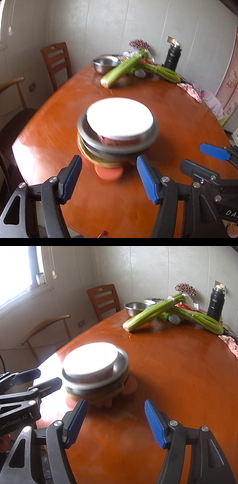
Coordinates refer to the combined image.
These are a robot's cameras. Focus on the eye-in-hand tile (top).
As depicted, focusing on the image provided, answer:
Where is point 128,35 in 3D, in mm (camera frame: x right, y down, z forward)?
(120, -870, 929)

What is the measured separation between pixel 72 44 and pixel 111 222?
142.0cm

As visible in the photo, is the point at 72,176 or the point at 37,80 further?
the point at 37,80

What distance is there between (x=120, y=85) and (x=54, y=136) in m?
0.35

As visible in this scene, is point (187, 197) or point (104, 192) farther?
point (104, 192)

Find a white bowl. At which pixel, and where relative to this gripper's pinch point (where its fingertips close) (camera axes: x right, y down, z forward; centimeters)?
(120, 117), offset (1.2, -4.8, 5.3)

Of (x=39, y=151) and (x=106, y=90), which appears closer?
(x=39, y=151)

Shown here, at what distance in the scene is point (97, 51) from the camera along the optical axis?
41.75 inches

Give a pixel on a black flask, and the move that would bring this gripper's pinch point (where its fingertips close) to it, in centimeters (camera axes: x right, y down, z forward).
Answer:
(172,56), offset (41.0, -50.2, 53.6)

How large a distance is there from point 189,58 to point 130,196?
4.852ft

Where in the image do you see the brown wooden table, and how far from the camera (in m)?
(175,119), 0.376 m

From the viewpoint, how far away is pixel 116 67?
0.47 m

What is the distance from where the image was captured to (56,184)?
6.4 cm

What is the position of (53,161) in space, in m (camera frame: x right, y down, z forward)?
(-0.133, 0.086, 0.188)

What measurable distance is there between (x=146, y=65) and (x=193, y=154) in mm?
520

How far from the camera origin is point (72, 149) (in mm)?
221

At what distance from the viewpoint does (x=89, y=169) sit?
195mm

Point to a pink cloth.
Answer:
[190, 90]

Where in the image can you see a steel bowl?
[105, 64]

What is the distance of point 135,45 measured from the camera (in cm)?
88.9

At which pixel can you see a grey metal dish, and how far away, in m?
(86, 133), 0.168 m

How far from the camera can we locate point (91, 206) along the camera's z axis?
0.14 metres

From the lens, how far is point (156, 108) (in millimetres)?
398
